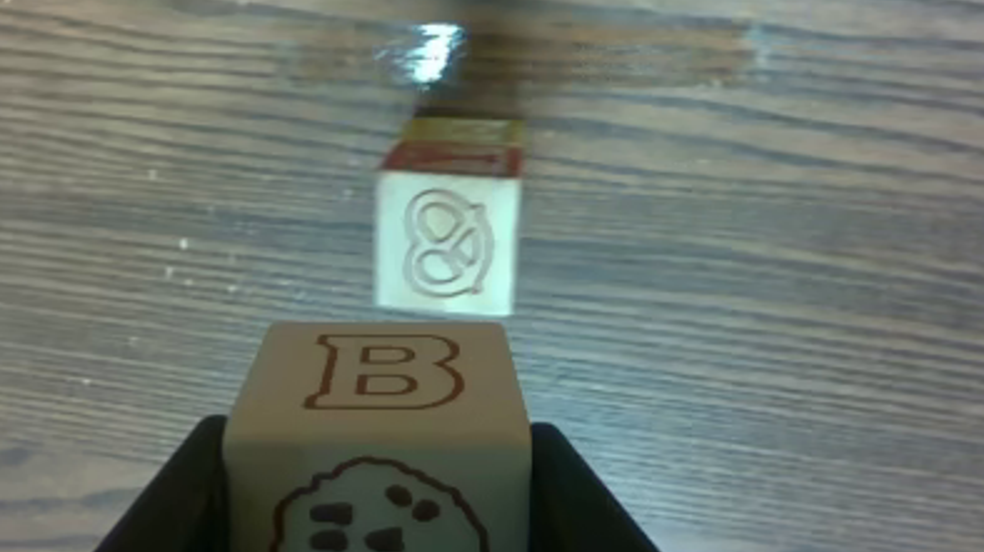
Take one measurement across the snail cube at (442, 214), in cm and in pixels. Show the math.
True size ≈ 2.9 cm
Endpoints: (378, 210), (518, 219)
Apparent size = sqrt((518 - 378)^2 + (219 - 210)^2) = 140 px
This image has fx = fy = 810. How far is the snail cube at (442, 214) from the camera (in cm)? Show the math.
Distance = focal length * true size / apparent size = 810 * 2.9 / 140 = 16.8 cm
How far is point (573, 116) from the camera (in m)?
0.219
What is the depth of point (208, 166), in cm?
23.9
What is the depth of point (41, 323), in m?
0.262
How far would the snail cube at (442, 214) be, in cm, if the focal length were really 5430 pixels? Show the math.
Distance = focal length * true size / apparent size = 5430 * 2.9 / 140 = 112.5 cm
